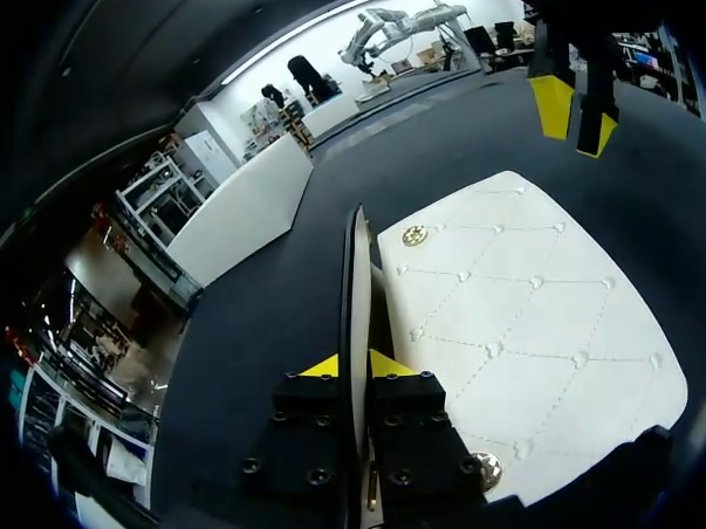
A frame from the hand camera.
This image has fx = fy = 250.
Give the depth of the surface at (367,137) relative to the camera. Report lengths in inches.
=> 27.6 inches
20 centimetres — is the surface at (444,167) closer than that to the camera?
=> no
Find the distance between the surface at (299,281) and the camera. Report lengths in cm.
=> 32.9 centimetres
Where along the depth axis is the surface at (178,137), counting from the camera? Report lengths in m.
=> 3.948 metres
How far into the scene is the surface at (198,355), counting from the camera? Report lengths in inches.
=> 13.8 inches
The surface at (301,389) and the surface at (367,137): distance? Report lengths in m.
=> 0.764 metres
